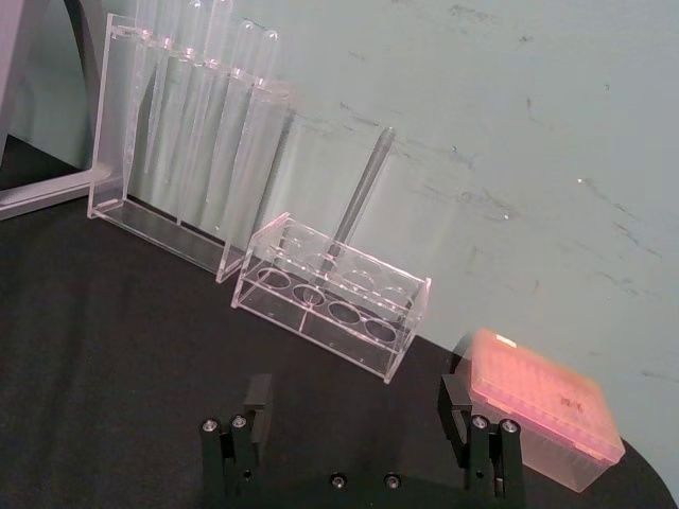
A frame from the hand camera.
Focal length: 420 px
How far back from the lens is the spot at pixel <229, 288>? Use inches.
15.4 inches
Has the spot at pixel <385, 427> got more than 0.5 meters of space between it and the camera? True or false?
False
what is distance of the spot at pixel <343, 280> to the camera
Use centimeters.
41.7 centimeters
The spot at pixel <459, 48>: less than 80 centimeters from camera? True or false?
True
